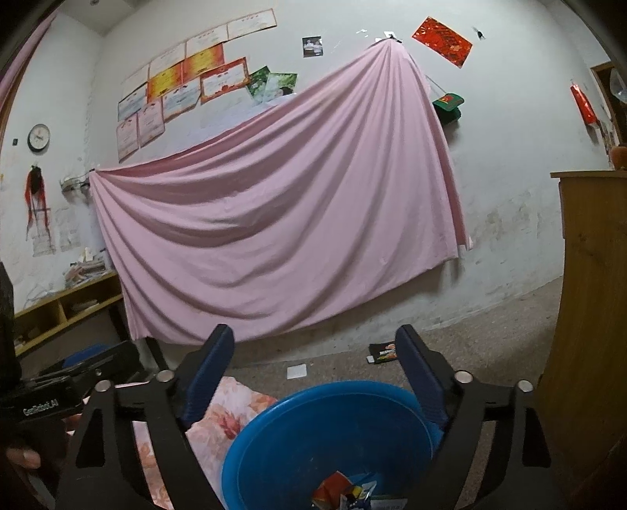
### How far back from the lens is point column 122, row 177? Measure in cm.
approximately 96.8 centimeters

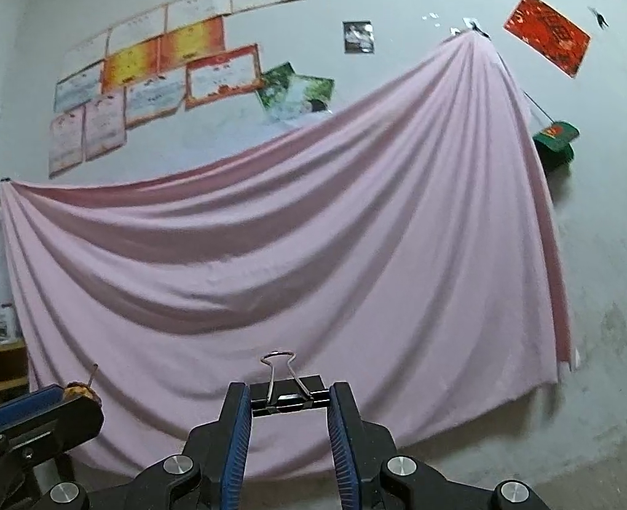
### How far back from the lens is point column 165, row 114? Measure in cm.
approximately 119.7 centimeters

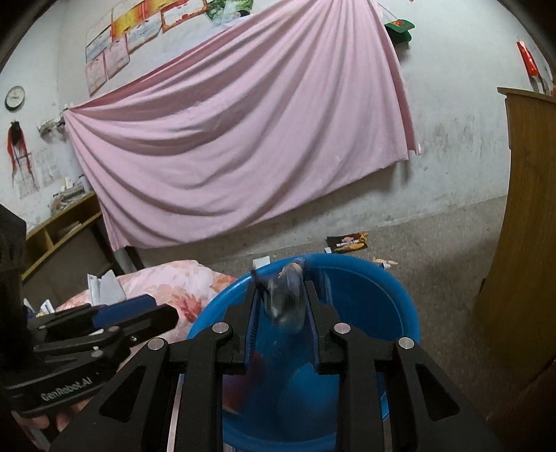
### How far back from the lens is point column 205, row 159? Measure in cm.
approximately 93.4 centimeters

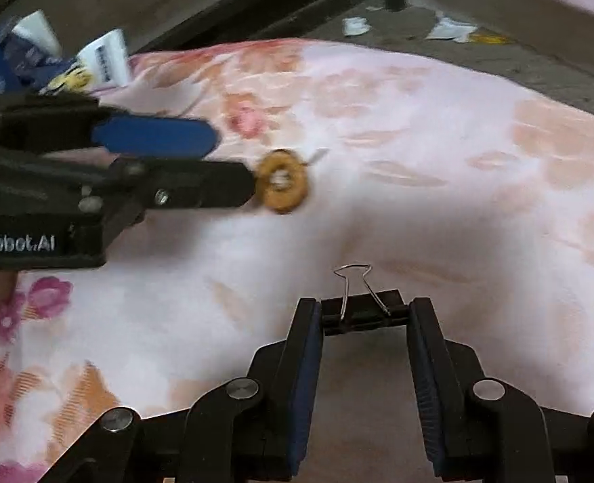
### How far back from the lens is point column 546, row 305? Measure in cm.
approximately 11.1 centimeters

